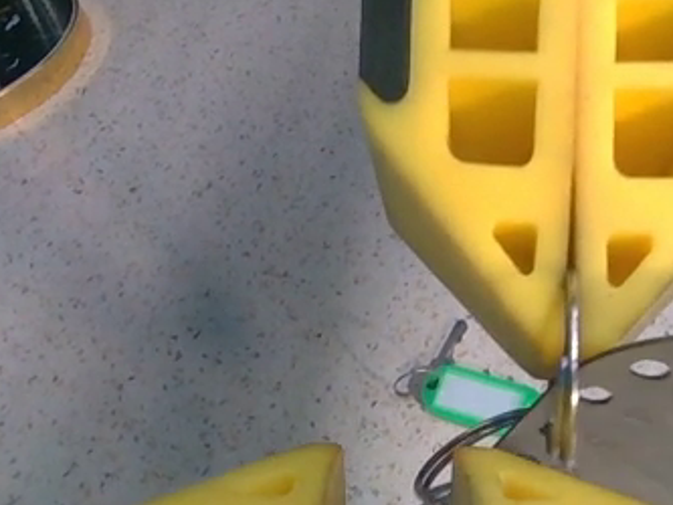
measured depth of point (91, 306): 0.370 metres.
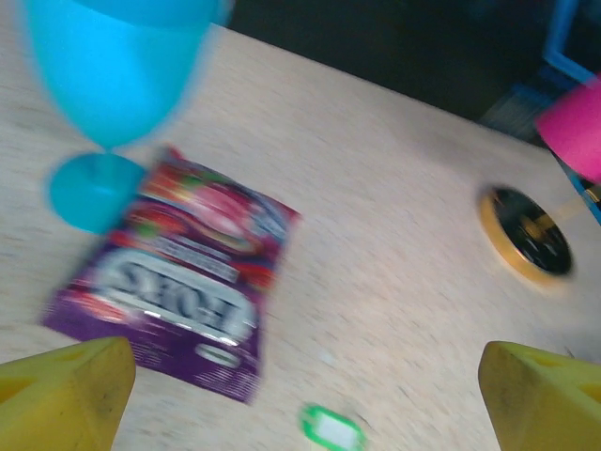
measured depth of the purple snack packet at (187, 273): 0.237 metres.
